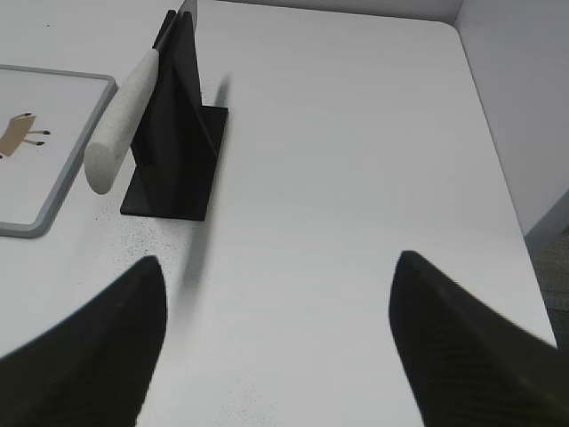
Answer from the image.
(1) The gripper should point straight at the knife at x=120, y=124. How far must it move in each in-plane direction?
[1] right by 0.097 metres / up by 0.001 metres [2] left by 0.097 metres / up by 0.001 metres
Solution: [2]
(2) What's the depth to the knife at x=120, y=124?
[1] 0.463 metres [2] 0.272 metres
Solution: [2]
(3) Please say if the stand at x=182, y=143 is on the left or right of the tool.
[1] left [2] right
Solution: [1]
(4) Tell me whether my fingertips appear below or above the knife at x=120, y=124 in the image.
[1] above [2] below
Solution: [2]
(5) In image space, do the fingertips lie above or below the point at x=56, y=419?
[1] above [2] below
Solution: [1]
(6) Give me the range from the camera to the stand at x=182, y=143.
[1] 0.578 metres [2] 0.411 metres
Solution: [2]
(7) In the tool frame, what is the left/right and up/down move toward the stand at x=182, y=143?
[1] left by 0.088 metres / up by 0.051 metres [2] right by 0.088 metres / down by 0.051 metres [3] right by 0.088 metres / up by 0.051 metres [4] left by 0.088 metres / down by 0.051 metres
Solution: [4]
